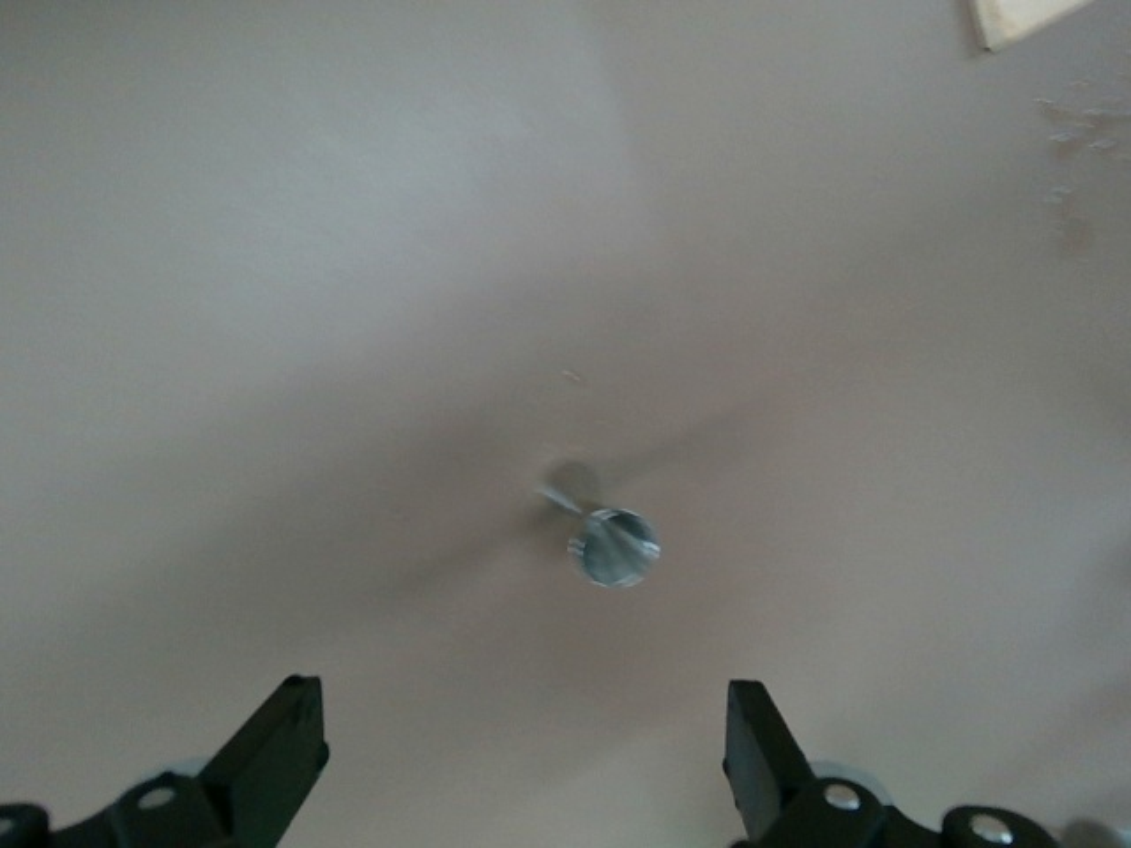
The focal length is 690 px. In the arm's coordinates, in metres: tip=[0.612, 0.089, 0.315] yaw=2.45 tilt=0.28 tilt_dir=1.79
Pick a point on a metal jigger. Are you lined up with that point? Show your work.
Metal jigger: at (614, 546)
Spot straight below the gripper: (450, 408)
Offset right in the picture ≈ 0.084 m
Offset up in the picture ≈ -0.067 m
Picture right, in the arm's axes = (cos(yaw), sin(yaw)) = (cos(2.45), sin(2.45)) = (-0.770, 0.638)
Picture up, in the arm's axes = (-sin(yaw), cos(yaw)) = (-0.638, -0.770)
Move = offset right · picture right + offset up · picture up = 0.084 · (-0.770, 0.638) + (-0.067) · (-0.638, -0.770) = (-0.022, 0.105) m
Target = tip + move = (0.612, 0.089) + (-0.022, 0.105) = (0.590, 0.194) m
Distance to move = √((-0.022)² + 0.105²) = 0.107 m
Lined up (within 0.02 m)? 0.107 ≥ 0.02, so no
